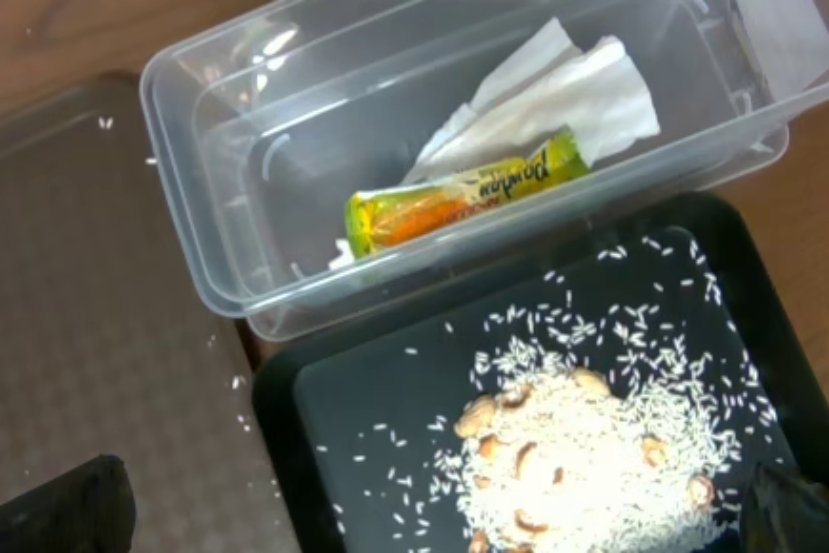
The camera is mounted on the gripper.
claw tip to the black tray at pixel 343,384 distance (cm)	26.7
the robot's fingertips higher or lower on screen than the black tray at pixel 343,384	lower
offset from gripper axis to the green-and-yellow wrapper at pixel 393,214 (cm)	left 2.1 and down 3.0
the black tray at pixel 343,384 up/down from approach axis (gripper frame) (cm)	down 12.7
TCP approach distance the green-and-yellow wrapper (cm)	24.4
